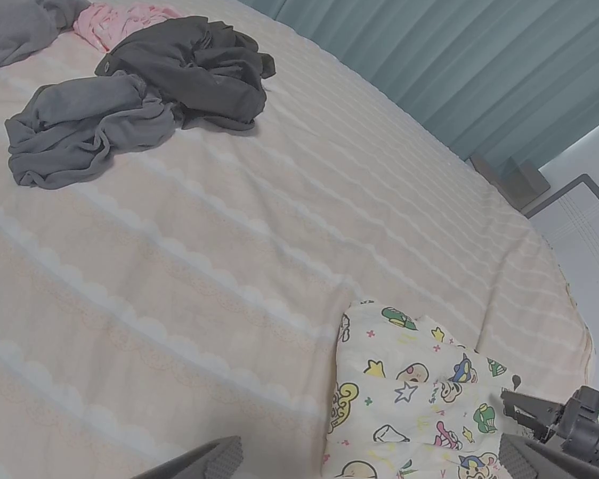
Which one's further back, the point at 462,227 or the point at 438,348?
the point at 462,227

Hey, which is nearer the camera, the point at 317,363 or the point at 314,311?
the point at 317,363

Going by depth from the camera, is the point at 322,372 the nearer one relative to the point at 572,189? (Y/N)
Y

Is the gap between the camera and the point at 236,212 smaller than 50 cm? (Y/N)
Y

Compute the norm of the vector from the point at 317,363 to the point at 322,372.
~1.0 cm

